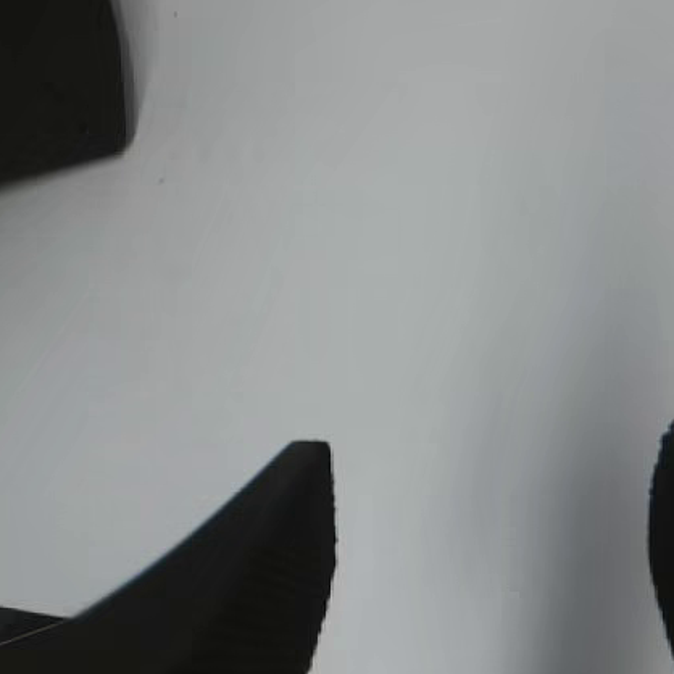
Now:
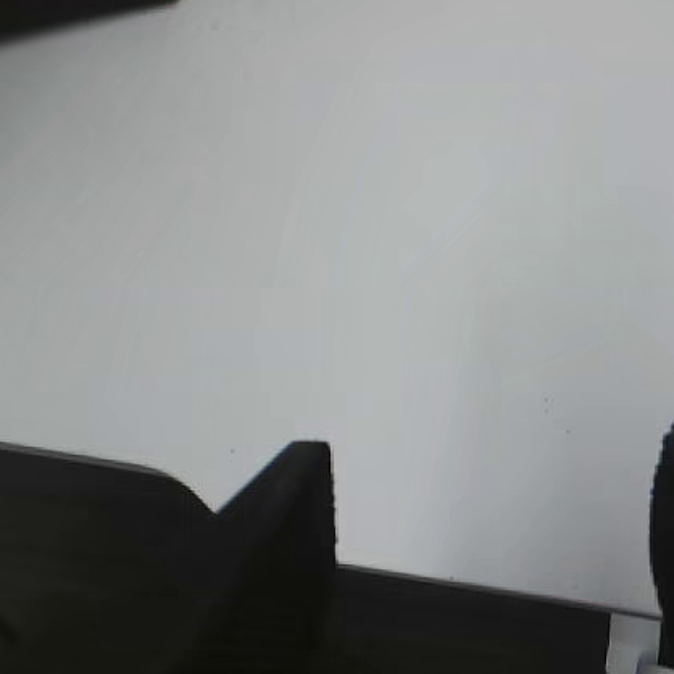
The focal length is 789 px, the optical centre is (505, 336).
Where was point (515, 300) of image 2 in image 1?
[447, 461]
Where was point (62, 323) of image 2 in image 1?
[41, 485]
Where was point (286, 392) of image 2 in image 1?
hidden
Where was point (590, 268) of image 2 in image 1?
[517, 428]
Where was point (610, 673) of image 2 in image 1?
out of view
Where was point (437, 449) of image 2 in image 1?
[375, 606]
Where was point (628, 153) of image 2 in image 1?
[558, 306]
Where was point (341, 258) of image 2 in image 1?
[288, 419]
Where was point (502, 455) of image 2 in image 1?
[431, 612]
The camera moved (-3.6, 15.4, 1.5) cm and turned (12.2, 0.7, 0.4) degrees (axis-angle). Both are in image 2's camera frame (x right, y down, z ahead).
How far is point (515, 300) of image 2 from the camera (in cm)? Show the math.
Match in image 1: (447, 461)
Lens distortion: small
Without the rotation = (447, 461) rotated by (-12.2, -0.7, -0.4) degrees = (435, 643)
Parallax in y = 643 - 300 = 343 px
Pixels from centre = 643 - 336 = 307 px
Depth = (focal length * move down - pixels from centre * move ahead) / parallax = (789 * 15.4 - 307 * 1.5) / 343 = (12150.6 - 460.5) / 343 = 11690.1 / 343 = 34.1 cm
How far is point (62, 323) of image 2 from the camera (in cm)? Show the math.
Match in image 1: (41, 485)
Lens distortion: small
Without the rotation = (41, 485) rotated by (-12.2, -0.7, -0.4) degrees = (-2, 675)
Parallax in y = 675 - 323 = 352 px
Pixels from centre = 675 - 336 = 339 px
Depth = (focal length * move down - pixels from centre * move ahead) / parallax = (789 * 15.4 - 339 * 1.5) / 352 = (12150.6 - 508.5) / 352 = 11642.1 / 352 = 33.1 cm
